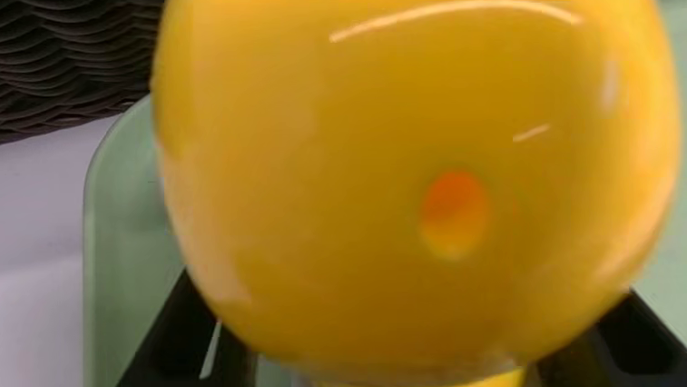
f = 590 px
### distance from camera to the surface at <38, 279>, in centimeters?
16.5

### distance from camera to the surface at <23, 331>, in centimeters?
15.7

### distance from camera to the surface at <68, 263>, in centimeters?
16.7

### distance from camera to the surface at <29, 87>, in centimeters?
16.4

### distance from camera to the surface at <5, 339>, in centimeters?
15.7

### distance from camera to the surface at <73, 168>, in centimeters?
18.4

